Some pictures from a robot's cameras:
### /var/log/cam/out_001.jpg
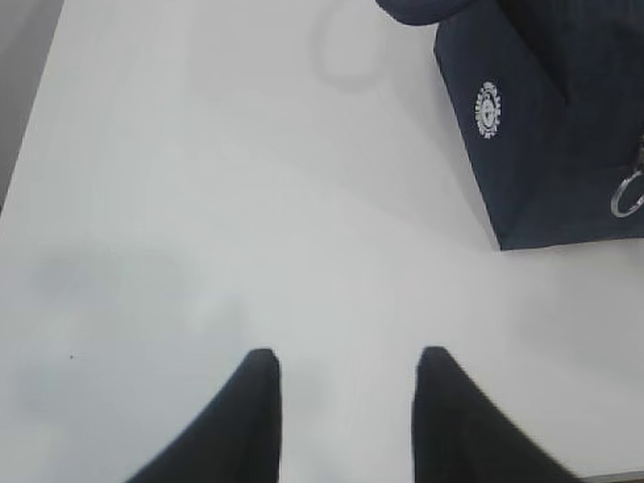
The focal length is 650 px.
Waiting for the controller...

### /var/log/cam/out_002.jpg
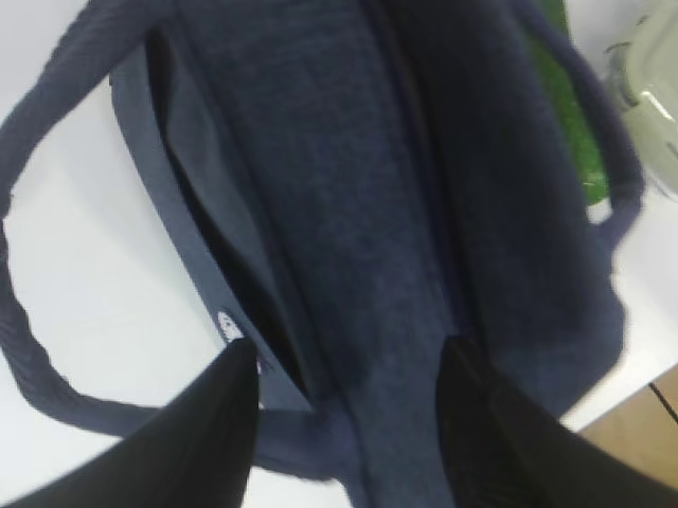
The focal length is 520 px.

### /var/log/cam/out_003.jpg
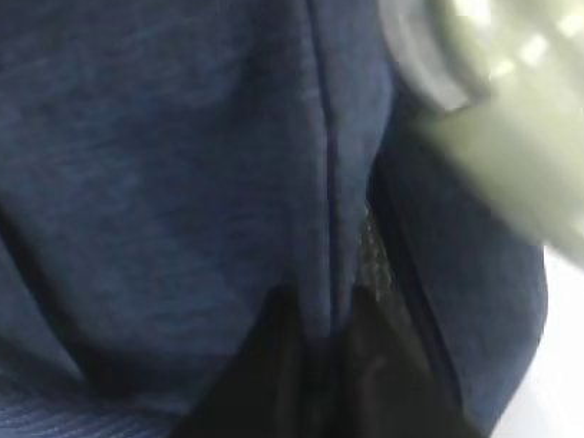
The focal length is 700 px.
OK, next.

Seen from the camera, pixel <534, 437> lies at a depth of 14.1 in.
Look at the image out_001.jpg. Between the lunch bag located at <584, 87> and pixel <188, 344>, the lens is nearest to the lunch bag located at <584, 87>.
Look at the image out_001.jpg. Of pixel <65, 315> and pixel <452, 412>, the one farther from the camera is pixel <65, 315>.
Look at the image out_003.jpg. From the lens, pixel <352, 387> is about 3.5 in away.
